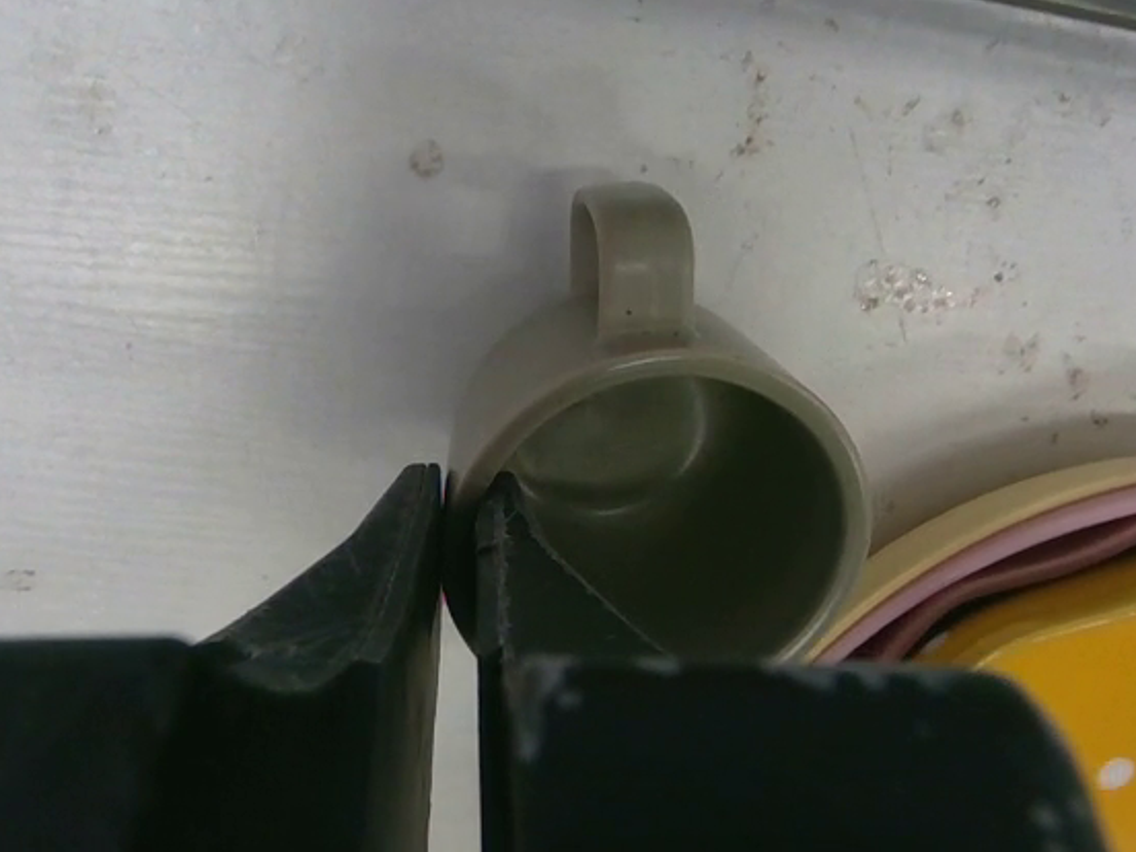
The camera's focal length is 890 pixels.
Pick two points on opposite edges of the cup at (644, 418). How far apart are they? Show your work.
Physical span ~ 5.9 cm
Endpoints: (462, 402), (846, 436)
Span in pixels = sqrt((846 - 462)**2 + (436 - 402)**2) = 386 px
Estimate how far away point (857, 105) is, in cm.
16.7
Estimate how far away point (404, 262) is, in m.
0.171
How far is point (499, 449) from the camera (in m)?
0.126
